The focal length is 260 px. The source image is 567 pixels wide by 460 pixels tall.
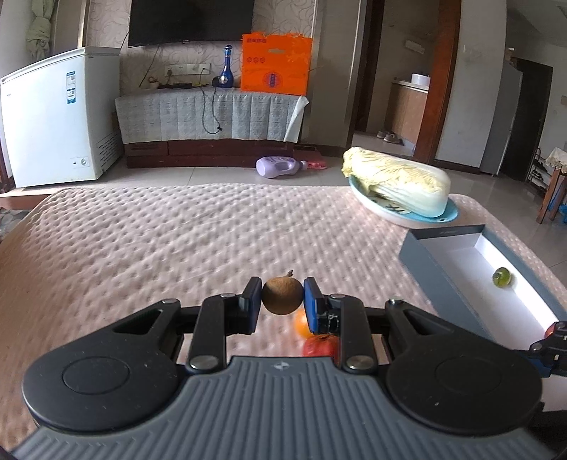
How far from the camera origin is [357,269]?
29.1 cm

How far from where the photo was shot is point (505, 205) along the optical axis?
6.268 ft

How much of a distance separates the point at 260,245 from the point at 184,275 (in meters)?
0.096

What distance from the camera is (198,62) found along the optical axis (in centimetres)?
162.0

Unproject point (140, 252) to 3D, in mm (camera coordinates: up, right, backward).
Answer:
(-35, -167, -276)

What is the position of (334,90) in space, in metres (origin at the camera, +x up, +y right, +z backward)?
(1.025, 0.398, -1.848)

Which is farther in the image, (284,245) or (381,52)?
(381,52)

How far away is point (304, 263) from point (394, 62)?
3.612 meters

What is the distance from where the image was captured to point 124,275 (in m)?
0.241

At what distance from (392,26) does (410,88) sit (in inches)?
36.69

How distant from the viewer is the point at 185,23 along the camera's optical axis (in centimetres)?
137.7

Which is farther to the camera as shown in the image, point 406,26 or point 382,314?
point 406,26

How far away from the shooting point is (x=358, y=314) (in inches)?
3.45

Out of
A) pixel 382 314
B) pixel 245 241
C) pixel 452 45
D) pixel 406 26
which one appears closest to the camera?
pixel 382 314

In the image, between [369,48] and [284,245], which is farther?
[369,48]

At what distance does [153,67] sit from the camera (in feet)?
5.135

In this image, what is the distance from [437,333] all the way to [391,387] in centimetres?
3.5

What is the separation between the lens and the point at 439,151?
2.312 m

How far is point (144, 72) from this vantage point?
5.139ft

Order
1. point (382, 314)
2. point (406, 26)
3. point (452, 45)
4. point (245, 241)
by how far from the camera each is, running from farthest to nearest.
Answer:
point (406, 26), point (452, 45), point (245, 241), point (382, 314)

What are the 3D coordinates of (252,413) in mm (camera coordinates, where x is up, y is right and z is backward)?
(-40, -6, -44)

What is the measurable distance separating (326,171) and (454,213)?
4.931 feet

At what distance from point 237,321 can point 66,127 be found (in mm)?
1747
